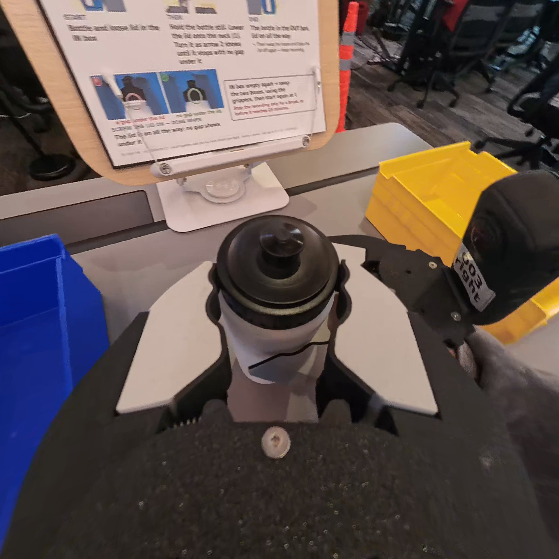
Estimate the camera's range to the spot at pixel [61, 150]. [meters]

about 1.564 meters

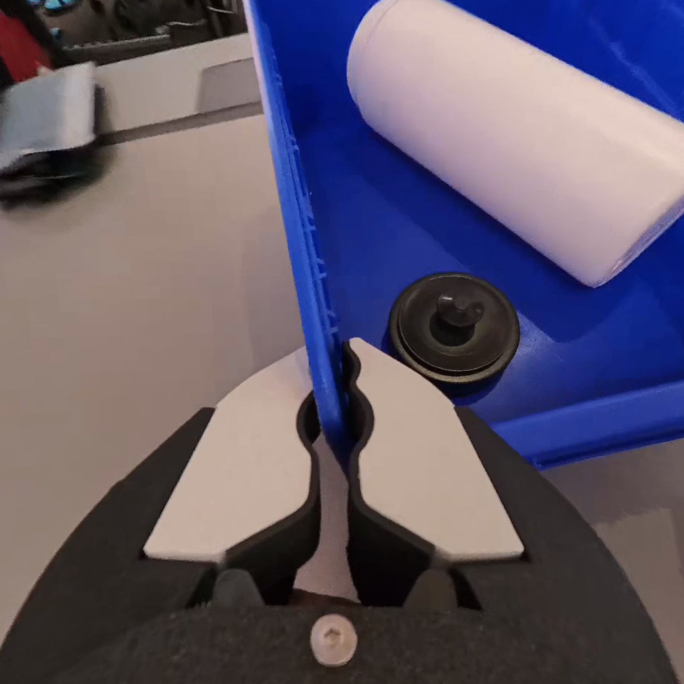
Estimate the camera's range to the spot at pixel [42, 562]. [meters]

about 0.212 meters

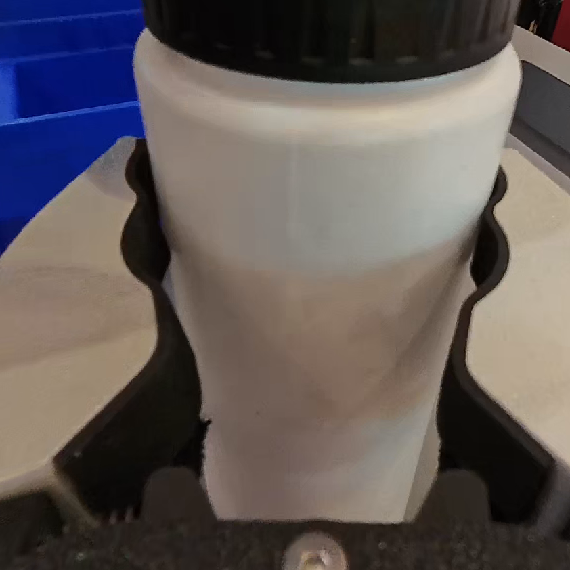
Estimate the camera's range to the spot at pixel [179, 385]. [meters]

about 0.079 meters

